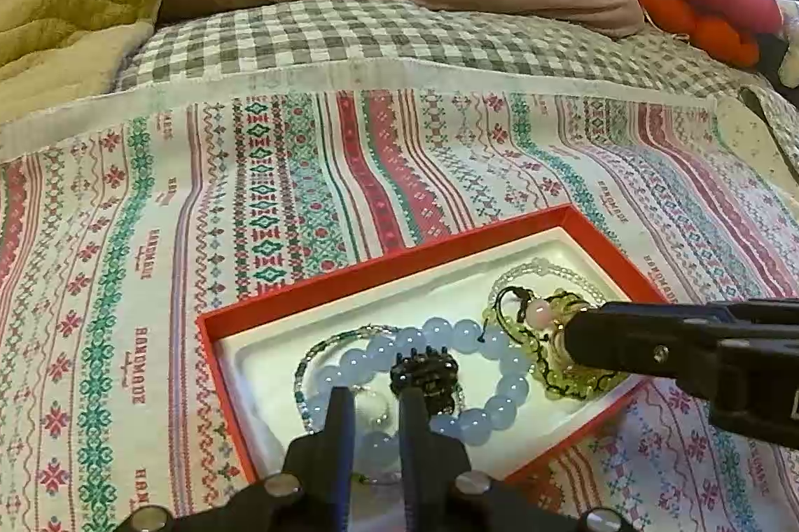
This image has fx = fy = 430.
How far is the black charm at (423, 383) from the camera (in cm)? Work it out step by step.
Physical size ~ 2.3 cm
Opposite edges: (390, 388), (458, 378)
Size in pixels = sqrt((458 - 390)**2 + (388 - 378)**2) = 69 px
Distance from the camera = focal length * physical size / size in pixels = 430 * 2.3 / 69 = 14.3 cm
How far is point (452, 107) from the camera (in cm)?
32.4
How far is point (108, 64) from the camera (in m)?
0.289
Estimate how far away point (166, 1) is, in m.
0.406
